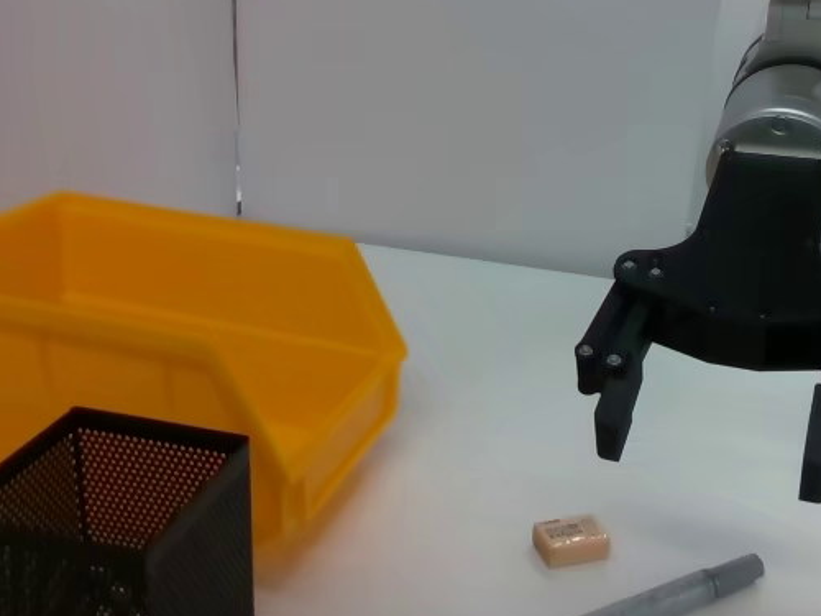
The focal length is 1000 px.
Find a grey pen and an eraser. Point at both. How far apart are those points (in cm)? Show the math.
Grey pen: pixel (662, 606), depth ≈ 44.6 cm
Eraser: pixel (570, 539), depth ≈ 48.2 cm
Offset across the image ≈ 4.3 cm
Depth offset = 48.2 − 44.6 = 3.6 cm
Distance = √(offset across the image² + depth offset²) = √(4.3² + 3.6²) = 5.6 cm
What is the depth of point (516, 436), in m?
0.594
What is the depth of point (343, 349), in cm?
54.9
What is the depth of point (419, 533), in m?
0.500
